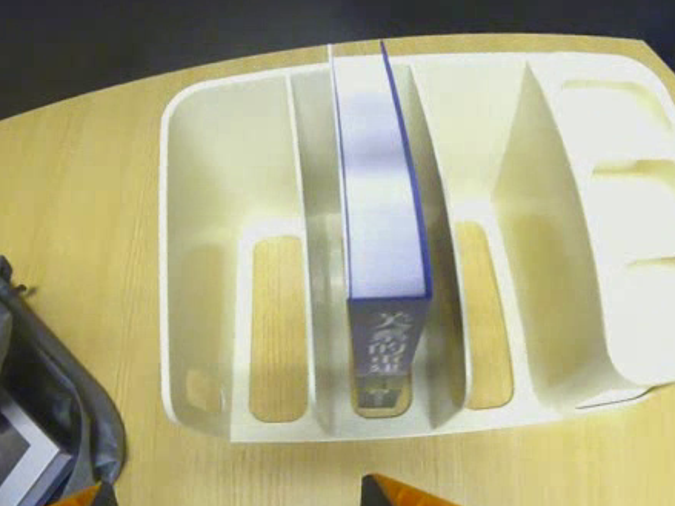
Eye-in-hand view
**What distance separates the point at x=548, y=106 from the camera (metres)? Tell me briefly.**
The point at x=548, y=106 has a depth from the camera of 0.278 metres.

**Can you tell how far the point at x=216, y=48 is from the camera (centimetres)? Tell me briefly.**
From the viewpoint of this photo, the point at x=216, y=48 is 55.9 centimetres away.

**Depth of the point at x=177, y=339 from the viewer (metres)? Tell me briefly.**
From the viewpoint of this photo, the point at x=177, y=339 is 0.267 metres away.

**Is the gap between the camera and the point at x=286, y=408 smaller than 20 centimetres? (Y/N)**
N

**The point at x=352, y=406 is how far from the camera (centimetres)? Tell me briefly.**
Seen from the camera, the point at x=352, y=406 lies at a depth of 35.4 centimetres.

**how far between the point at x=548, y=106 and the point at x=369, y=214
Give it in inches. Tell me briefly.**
The real-world distance between the point at x=548, y=106 and the point at x=369, y=214 is approximately 7.3 inches.

